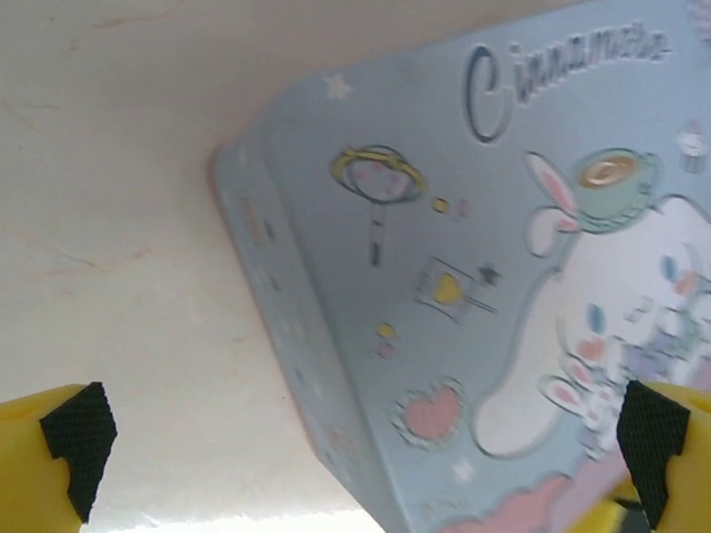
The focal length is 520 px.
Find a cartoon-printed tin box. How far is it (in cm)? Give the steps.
Location: (502, 222)
Edges: (459, 36), (589, 506)
Apparent span = sqrt((589 - 459)**2 + (506 - 36)**2) = 488 px
True span ~ 12.9 cm
Distance from the camera = focal length * true span / apparent span = 520 * 12.9 / 488 = 13.7 cm
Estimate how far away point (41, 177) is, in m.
0.149
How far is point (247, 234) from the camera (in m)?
0.153
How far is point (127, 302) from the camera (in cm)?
15.8
